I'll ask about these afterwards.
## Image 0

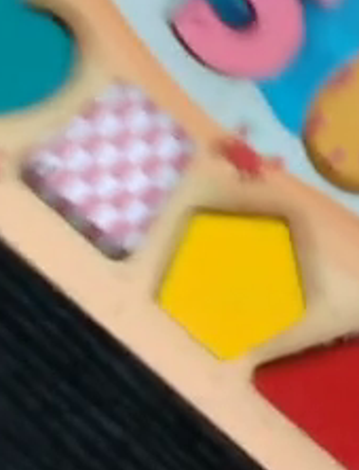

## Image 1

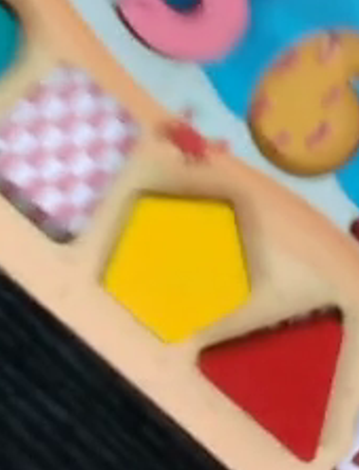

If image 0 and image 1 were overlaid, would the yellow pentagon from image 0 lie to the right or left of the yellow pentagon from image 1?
right
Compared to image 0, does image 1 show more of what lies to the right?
yes
